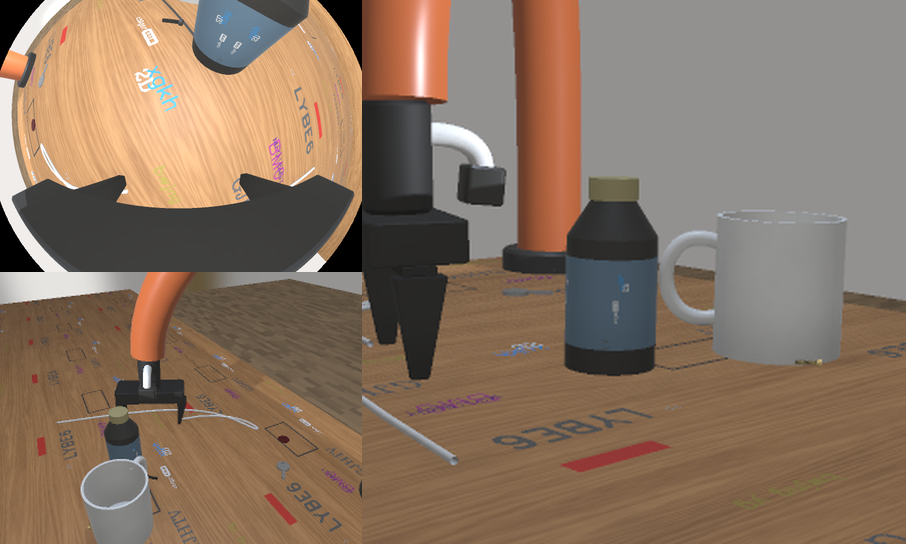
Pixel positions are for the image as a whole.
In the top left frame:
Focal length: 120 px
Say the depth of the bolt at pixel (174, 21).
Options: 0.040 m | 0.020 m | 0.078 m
0.078 m
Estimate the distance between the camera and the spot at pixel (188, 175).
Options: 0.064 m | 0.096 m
0.096 m
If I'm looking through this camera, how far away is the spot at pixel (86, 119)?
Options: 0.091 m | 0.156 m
0.091 m
